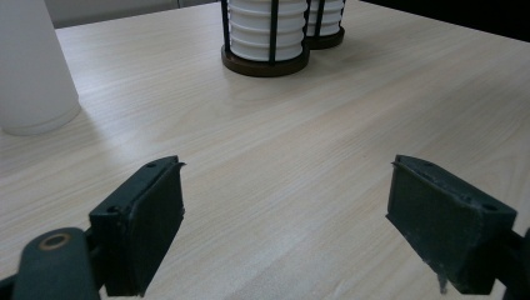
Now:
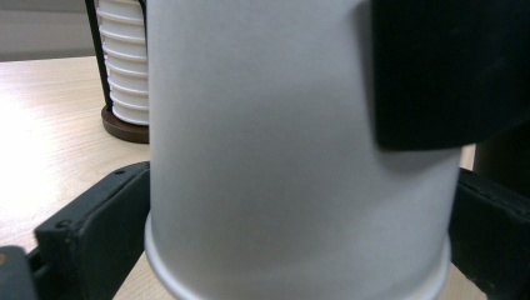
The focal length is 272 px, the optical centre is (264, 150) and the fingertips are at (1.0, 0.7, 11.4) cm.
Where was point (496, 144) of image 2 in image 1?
out of view
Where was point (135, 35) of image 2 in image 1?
out of view
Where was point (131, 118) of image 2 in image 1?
[251, 55]
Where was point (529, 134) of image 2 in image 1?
out of view
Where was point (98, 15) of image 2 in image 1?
out of view
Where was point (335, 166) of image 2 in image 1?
out of view
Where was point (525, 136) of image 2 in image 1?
out of view
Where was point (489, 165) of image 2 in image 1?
out of view
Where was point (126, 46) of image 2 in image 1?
out of view
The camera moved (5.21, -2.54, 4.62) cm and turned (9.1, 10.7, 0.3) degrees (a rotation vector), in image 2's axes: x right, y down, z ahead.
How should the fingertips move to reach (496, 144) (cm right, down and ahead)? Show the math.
In image 1: out of view, so can't triangulate
Estimated depth ≈ 12.1 cm
Right of the camera = (x − centre x) × depth ÷ focal length = (496 − 264) × 12.1 ÷ 272 = 10.3 cm
Down from the camera = (y − centre y) × depth ÷ focal length = (144 − 150) × 12.1 ÷ 272 = -0.3 cm
Offset = (right, down, depth) − fingertips = (10.3, -0.3, 12.1) − (1.0, 0.7, 11.4) = (9.3, -1.0, 0.7) cm
Between the fingers? no
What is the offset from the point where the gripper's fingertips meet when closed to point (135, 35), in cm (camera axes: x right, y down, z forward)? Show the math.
In image 1: out of view, so can't triangulate
Estimated depth ≈ 21.3 cm
Right of the camera = (x − centre x) × depth ÷ focal length = (135 − 264) × 21.3 ÷ 272 = -10.1 cm
Down from the camera = (y − centre y) × depth ÷ focal length = (35 − 150) × 21.3 ÷ 272 = -9.0 cm
Offset = (right, down, depth) − fingertips = (-10.1, -9.0, 21.3) − (1.0, 0.7, 11.4) = (-11.1, -9.7, 9.9) cm
Between the fingers? no
